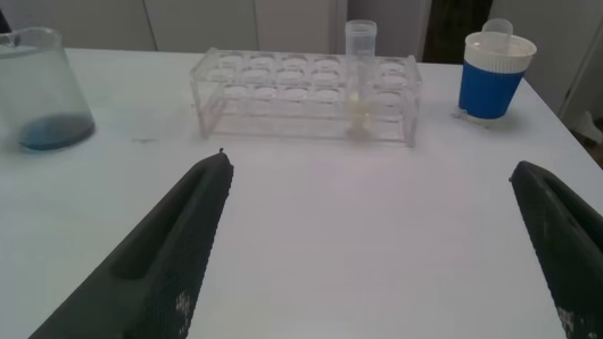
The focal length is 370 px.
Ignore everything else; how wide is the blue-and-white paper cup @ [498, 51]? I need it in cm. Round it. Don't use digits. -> seven centimetres
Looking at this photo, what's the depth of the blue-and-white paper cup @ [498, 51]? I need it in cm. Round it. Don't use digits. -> forty centimetres
